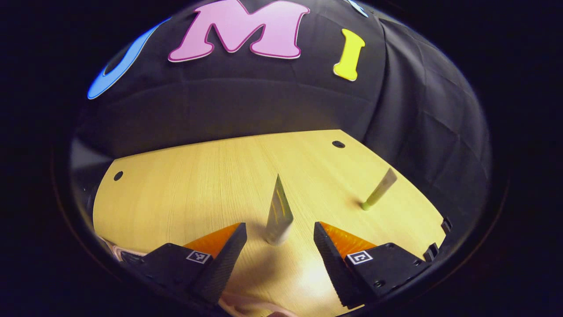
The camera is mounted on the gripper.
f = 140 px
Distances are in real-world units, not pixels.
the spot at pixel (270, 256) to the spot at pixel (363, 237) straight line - 8 inches.
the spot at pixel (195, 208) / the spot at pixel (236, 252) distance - 8 inches.
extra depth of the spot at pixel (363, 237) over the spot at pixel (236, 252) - 5 inches.
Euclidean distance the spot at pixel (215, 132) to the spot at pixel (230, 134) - 2 inches.
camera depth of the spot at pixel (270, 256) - 8 inches.
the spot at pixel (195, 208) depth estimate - 9 inches.
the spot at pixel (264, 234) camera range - 9 inches.
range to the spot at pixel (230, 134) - 17 inches.
